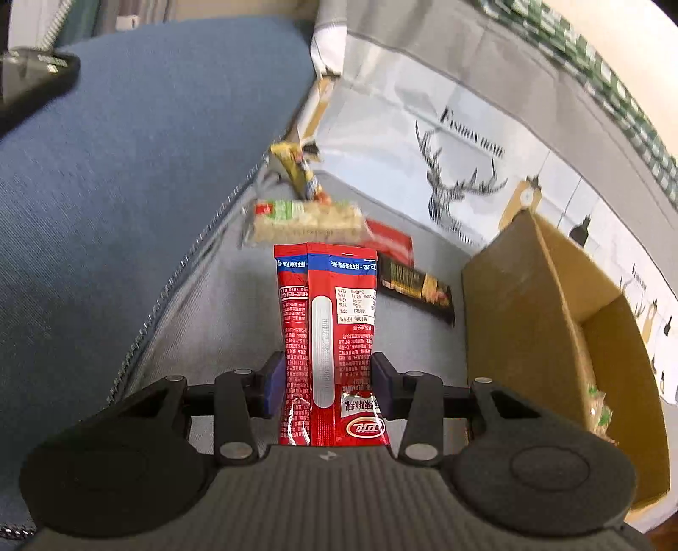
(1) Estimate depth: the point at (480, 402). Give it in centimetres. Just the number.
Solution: 7.7
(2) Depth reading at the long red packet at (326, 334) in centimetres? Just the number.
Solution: 15.8
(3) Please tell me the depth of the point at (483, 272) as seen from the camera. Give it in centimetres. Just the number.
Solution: 35.3
